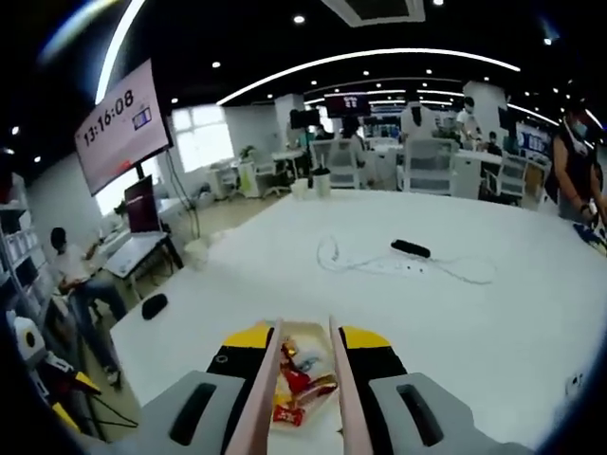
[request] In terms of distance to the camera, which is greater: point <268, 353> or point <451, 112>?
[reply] Point <451, 112>
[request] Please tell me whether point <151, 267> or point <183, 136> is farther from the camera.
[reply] Point <183, 136>
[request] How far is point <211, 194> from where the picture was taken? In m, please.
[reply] 4.32 metres
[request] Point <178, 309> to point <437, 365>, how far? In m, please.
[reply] 0.60 metres
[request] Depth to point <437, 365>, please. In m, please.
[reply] 0.22 metres
